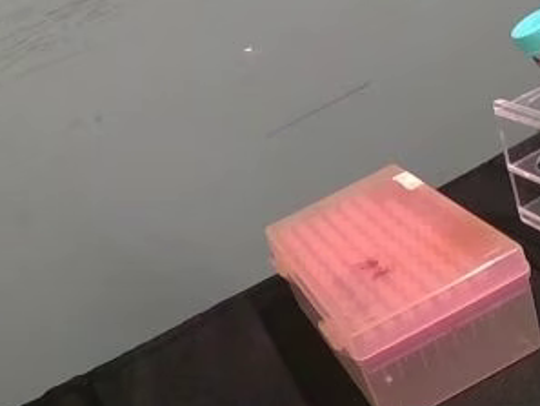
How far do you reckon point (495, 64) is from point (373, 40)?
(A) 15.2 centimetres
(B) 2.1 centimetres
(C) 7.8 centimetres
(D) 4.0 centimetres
A
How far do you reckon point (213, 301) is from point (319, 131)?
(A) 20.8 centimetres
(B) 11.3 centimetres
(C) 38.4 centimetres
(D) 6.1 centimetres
A
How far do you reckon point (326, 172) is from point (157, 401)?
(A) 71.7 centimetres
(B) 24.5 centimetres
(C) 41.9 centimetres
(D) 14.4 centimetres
C
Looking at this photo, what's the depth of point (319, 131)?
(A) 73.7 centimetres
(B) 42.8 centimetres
A
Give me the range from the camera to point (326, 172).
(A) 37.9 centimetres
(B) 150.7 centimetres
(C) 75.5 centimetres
C
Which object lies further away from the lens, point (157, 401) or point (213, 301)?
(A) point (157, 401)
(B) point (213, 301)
B
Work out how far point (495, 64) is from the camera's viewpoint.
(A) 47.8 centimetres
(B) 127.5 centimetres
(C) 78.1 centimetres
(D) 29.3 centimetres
C
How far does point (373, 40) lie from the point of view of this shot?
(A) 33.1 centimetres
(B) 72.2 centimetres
B
